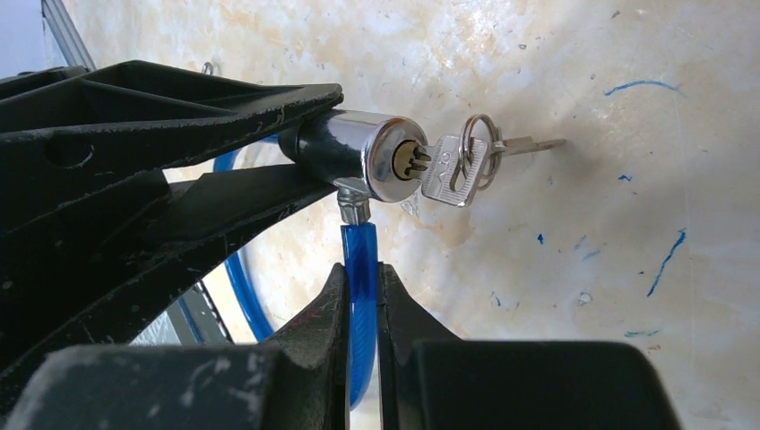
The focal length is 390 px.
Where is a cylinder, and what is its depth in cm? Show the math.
Position in the image: (344, 143)
Opposite edges: (344, 187), (357, 111)
Span in the image = sqrt((357 - 344)^2 + (187 - 111)^2) = 77 px
Actual span ≈ 2.3 cm
Distance = focal length * actual span / span in the image = 390 * 2.3 / 77 = 11.6 cm
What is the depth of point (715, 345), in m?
0.115
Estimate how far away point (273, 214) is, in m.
0.131
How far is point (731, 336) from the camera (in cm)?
11.2
